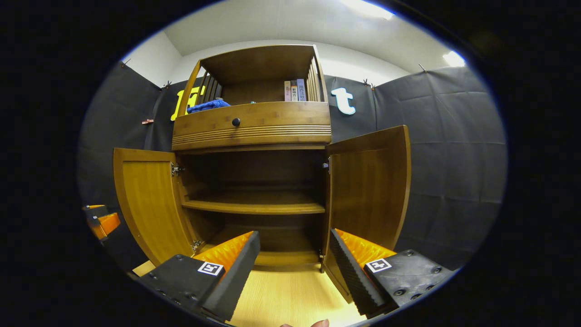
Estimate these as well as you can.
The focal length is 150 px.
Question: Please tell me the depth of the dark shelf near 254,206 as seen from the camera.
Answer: 19.0 in

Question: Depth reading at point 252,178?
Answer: 31.9 in

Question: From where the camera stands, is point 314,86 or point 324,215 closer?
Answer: point 324,215

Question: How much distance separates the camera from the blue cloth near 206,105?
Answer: 16.9 in

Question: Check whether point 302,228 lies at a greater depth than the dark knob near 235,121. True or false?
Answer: true

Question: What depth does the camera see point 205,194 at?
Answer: 24.3 in

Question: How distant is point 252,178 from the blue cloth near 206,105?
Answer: 20.2 in

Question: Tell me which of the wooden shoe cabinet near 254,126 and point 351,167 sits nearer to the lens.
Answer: point 351,167

